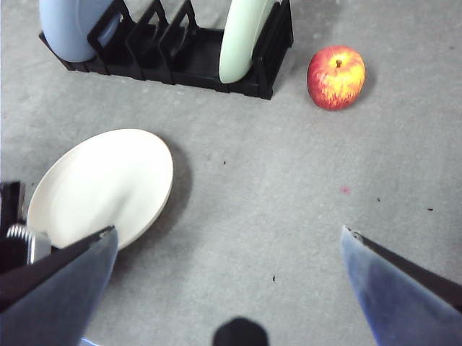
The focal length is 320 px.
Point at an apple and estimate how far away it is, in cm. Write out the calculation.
Position in the image: (336, 76)
Edges: (336, 45), (336, 109)
Span in pixels = 109 - 45 = 64 px
True span ≈ 7.7 cm
Depth = focal length · true span / span in pixels = 320 · 7.7 / 64 = 38.5 cm
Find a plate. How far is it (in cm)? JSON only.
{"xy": [111, 180], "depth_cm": 46.1}
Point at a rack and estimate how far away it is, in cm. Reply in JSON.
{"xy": [174, 53], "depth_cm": 52.2}
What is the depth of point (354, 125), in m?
0.42
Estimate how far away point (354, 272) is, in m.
0.12
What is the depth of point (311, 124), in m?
0.44
